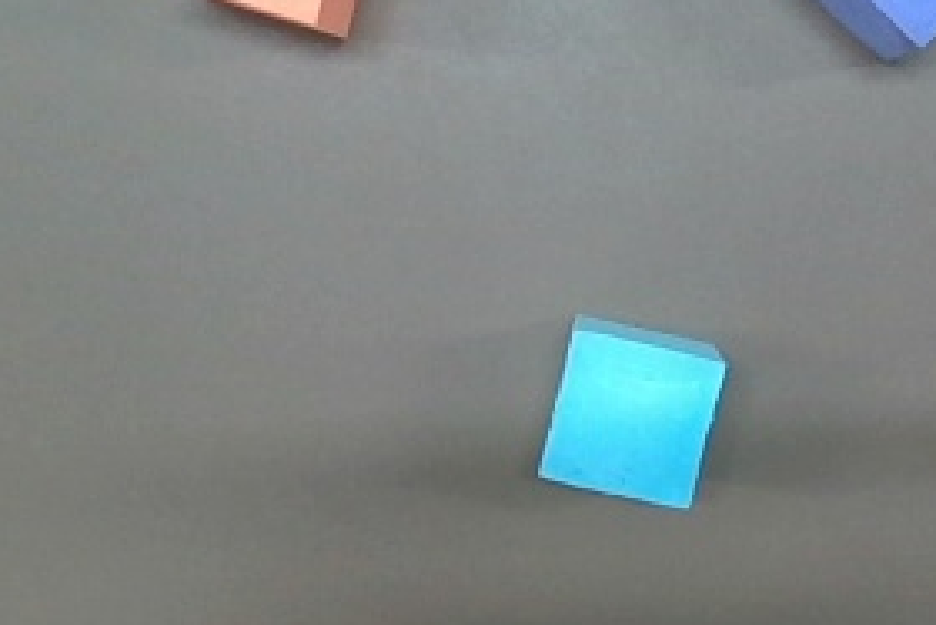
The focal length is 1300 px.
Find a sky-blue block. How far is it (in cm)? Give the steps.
Position in the image: (643, 389)
Edges: (615, 493), (653, 333)
Apparent span = sqrt((653 - 615)**2 + (493 - 333)**2) = 164 px
Physical span ~ 6.3 cm
Distance from the camera = focal length * physical span / apparent span = 1300 * 6.3 / 164 = 49.9 cm
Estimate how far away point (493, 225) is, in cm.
54.1
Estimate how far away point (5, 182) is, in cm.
53.3
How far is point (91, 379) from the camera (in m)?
0.551
